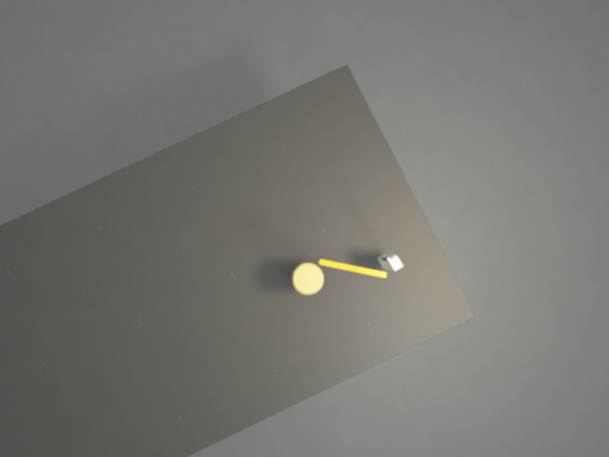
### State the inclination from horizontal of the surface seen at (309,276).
~0 deg

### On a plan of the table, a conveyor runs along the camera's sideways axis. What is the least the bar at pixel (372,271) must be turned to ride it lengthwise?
~11 deg

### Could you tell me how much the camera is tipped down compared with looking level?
~85 deg

